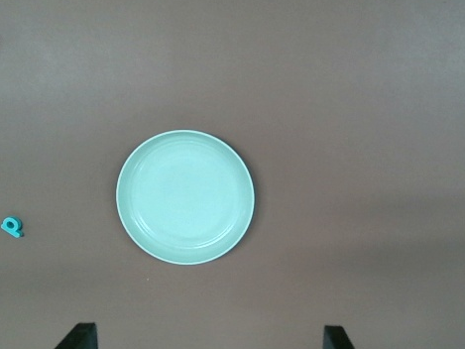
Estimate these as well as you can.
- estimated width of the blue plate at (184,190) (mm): 199
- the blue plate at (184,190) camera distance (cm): 57.3
